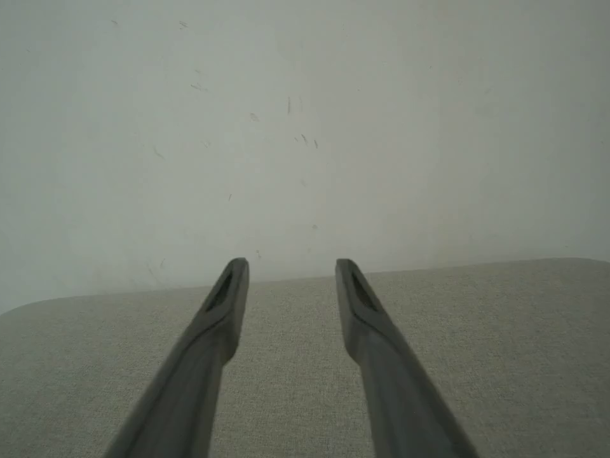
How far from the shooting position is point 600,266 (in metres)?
0.431

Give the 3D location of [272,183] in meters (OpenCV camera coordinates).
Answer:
(-0.061, -0.083, 0.572)

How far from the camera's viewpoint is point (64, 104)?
0.564m

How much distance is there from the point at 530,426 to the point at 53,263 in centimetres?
92.9

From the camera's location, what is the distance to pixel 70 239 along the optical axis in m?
0.694

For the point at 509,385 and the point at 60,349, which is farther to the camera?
the point at 60,349

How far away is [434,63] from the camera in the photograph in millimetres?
461

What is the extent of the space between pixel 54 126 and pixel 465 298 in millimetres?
767

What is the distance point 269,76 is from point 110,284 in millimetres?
602

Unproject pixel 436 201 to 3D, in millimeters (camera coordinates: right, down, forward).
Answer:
(223, -46, 544)

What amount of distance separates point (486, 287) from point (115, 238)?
2.306 feet

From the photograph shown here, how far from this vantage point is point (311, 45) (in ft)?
1.551

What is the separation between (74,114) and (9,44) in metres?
0.165

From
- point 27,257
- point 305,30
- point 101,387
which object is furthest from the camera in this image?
point 27,257

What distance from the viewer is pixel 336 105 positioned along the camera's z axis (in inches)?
19.80

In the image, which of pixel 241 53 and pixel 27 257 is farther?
pixel 27 257

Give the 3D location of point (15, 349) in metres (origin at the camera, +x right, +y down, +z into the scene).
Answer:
(-0.410, 0.171, 0.418)

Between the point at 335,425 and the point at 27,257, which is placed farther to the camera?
the point at 27,257

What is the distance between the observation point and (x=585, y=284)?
0.380m

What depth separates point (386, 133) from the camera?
51.0 cm

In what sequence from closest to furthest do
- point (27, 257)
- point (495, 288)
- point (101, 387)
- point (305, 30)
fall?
point (101, 387) → point (495, 288) → point (305, 30) → point (27, 257)

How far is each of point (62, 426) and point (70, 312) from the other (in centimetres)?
29.3

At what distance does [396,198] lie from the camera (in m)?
0.552
